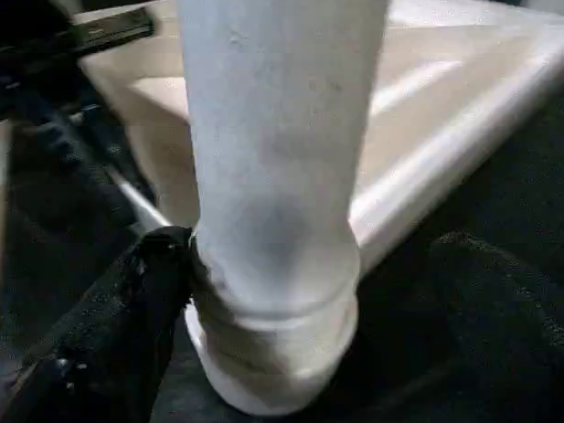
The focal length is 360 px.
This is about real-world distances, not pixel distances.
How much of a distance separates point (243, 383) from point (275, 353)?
0.064 ft

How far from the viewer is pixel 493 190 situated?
0.243m

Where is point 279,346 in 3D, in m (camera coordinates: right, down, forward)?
(-0.001, 0.031, 0.082)

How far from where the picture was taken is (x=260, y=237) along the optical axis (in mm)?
67

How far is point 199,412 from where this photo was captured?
139 millimetres

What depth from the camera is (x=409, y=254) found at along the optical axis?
20.1 centimetres

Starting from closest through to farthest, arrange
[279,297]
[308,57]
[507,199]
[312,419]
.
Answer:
[308,57]
[279,297]
[312,419]
[507,199]

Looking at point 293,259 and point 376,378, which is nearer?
point 293,259

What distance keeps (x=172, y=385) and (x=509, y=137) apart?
30.6 centimetres

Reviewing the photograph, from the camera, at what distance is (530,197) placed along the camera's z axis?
0.779ft

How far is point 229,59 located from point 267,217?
0.087 feet

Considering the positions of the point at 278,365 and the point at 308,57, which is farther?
the point at 278,365

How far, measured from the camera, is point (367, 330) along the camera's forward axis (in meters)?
0.167

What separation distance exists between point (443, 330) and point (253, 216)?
14.3 centimetres

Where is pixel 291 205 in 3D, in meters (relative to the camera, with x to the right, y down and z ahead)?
(0.002, -0.001, 0.063)

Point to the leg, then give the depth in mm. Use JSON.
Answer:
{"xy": [278, 176], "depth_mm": 60}

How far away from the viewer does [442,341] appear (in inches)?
6.44

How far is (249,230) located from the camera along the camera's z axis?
6.6cm
